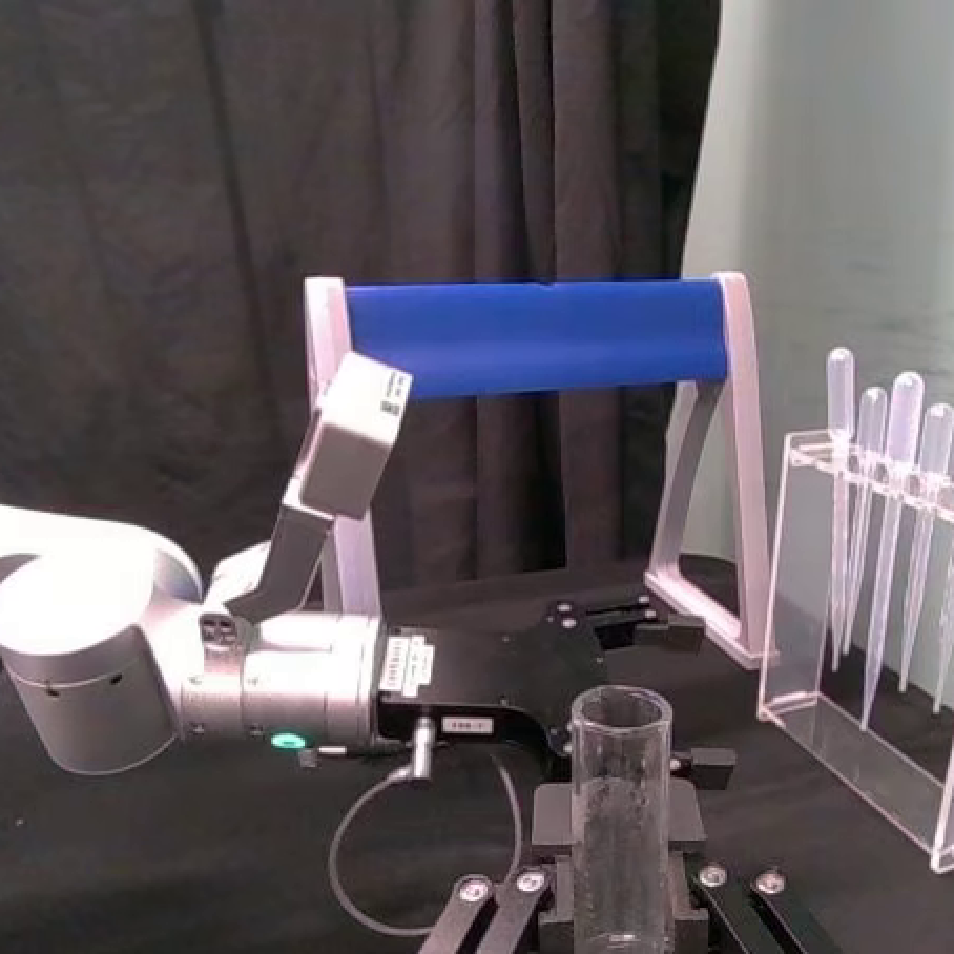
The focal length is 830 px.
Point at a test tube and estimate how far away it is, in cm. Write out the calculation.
Position in the image: (606, 740)
Endpoints: (574, 831), (667, 831)
Apparent size = 667 - 574 = 93 px
Actual size ≈ 1.6 cm
Distance from the camera = focal length × actual size / apparent size = 830 × 1.6 / 93 = 14.3 cm
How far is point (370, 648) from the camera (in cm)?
34.2
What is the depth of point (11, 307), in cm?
101.2
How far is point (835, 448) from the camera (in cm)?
47.5
